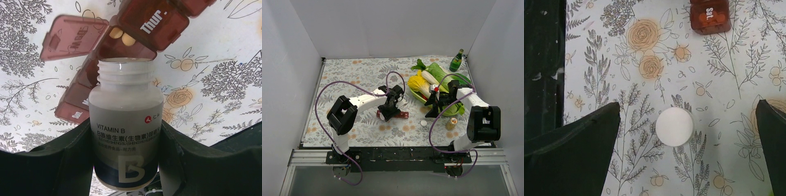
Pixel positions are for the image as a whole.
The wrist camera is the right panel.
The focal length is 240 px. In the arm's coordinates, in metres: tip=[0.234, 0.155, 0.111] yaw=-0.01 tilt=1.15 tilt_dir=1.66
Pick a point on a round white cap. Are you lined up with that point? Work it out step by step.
Round white cap: pixel (674, 127)
Going straight down, the gripper lands at: (711, 121)
Gap right in the image ≈ -0.035 m
Gap up in the image ≈ -0.005 m
Image right, in the arm's axes = (cos(yaw), sin(yaw)) = (cos(-0.01), sin(-0.01)) = (1.000, -0.010)
Image up, in the arm's axes = (-sin(yaw), cos(yaw)) = (0.010, 1.000)
Move = gap right × image right + gap up × image up = -0.035 × (1.000, -0.010) + (-0.005) × (0.010, 1.000) = (-0.035, -0.005) m
Goal = tip + move = (0.234, 0.155) + (-0.035, -0.005) = (0.199, 0.150) m
Length of the move = √((-0.035)² + (-0.005)²) = 0.035 m
Lined up (within 0.02 m)? 0.035 ≥ 0.02, so no
